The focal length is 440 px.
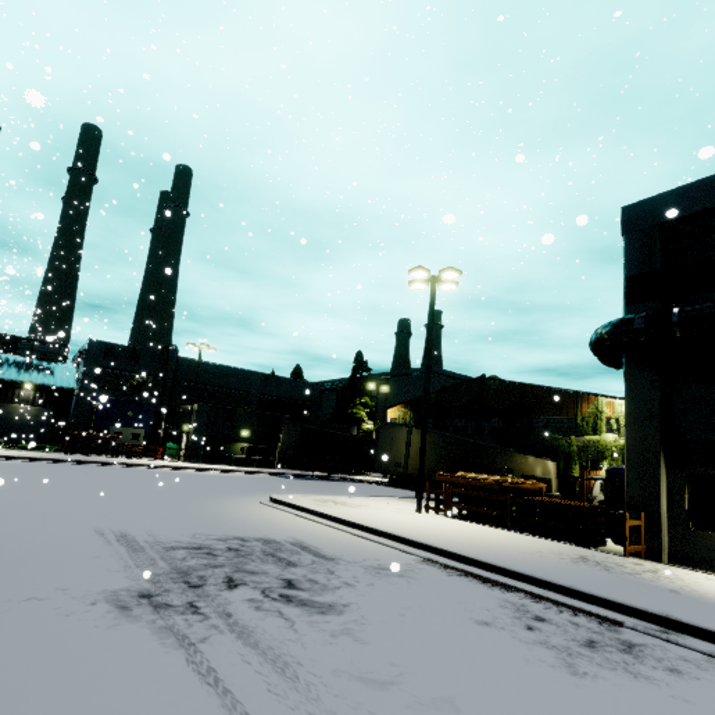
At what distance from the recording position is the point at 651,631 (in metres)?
6.74

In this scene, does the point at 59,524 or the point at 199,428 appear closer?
the point at 59,524

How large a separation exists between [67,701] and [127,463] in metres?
28.8

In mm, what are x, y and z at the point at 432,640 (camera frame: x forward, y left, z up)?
(5608, -963, -3700)

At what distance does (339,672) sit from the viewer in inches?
177

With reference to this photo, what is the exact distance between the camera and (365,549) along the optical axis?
10.8 metres

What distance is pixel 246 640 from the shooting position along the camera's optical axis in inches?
197

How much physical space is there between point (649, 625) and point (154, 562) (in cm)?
834

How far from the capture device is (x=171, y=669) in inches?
164

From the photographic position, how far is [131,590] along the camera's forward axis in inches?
244

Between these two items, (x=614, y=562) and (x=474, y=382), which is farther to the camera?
(x=474, y=382)

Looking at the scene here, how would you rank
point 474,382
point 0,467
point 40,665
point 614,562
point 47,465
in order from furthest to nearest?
point 474,382 > point 47,465 > point 0,467 > point 614,562 > point 40,665

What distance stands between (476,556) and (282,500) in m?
8.93

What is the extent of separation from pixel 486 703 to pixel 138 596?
15.6 feet

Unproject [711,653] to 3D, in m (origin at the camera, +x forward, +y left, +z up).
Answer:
(6.17, -4.90, -4.14)

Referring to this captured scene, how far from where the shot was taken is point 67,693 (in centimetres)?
357

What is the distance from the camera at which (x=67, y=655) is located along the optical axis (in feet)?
13.8

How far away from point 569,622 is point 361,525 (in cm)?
686

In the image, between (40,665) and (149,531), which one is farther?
(149,531)

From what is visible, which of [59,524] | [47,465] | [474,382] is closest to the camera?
[59,524]

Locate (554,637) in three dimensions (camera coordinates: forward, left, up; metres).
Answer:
(6.20, -2.78, -4.00)

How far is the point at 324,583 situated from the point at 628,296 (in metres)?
12.9

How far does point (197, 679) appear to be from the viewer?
13.3 feet
